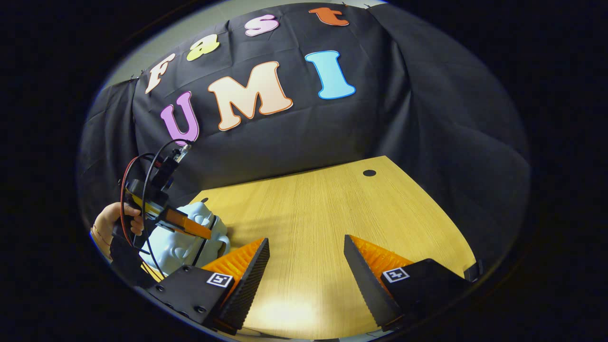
The distance between the lens and point [193, 198] is 82.2 centimeters.
The distance between the lens and point [252, 77] is 52.0 centimeters.
The distance between the lens and the table near [323, 218] is 44.4 centimeters.
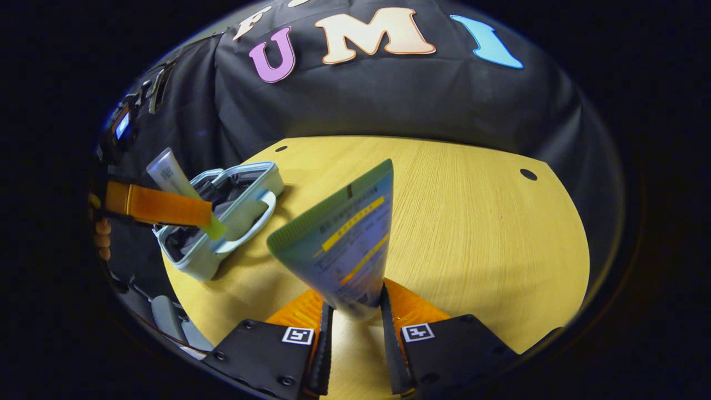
The distance between the lens and the suitcase near [225, 218] is 24.5 centimeters.
The distance between the lens and the round wooden table near [472, 233] is 21.9 centimeters.
The distance between the lens and point [480, 289] is 15.1 centimeters.
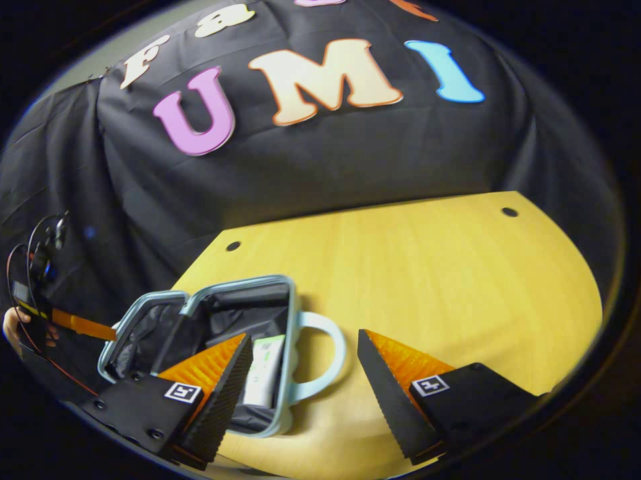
The distance between the lens and the wooden table near [441, 267] is 37.7 centimeters.
The distance between the lens and point [252, 121] is 50.3 centimeters.
The distance between the lens and point [122, 273] is 62.1 centimeters.
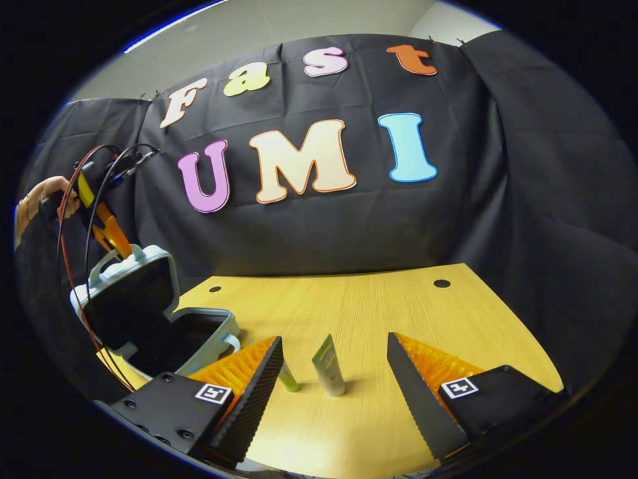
The distance between the lens and the wooden table near [372, 313] is 52.1 centimeters.
The distance between the lens and the smaller green tube near [288, 378] is 28.4 centimeters.
The distance between the lens and point [305, 133] is 68.7 centimeters.
